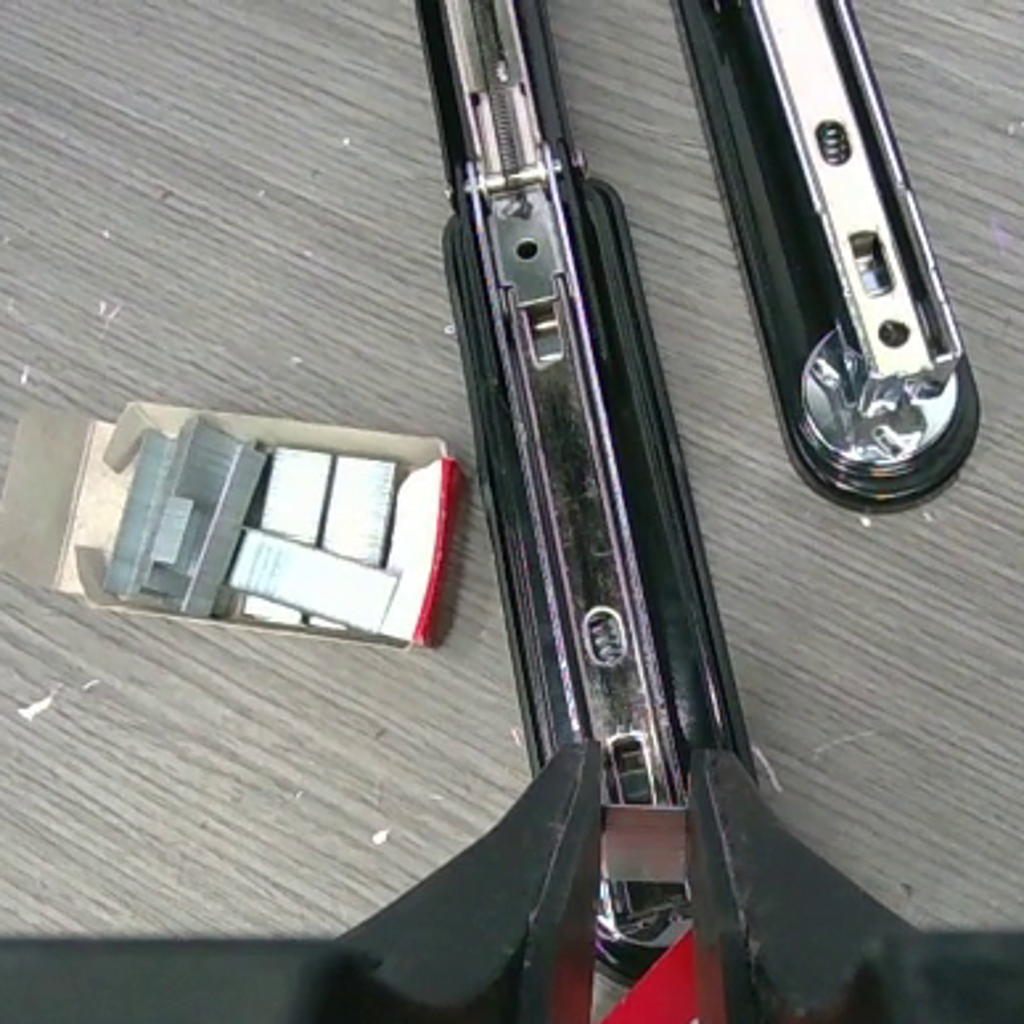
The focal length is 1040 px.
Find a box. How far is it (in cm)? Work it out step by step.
Pixel: (72, 461)
Opposite edges: (2, 490), (449, 547)
Size in the image = √((449 - 2)² + (547 - 490)²) = 451 px
Real size ≈ 8.6 cm
Depth = focal length · real size / size in the image = 1040 · 8.6 / 451 = 19.8 cm
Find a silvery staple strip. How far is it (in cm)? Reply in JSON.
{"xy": [347, 594], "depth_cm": 19.9}
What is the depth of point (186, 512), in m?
0.196
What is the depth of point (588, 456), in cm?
17.8
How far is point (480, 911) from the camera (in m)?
0.087
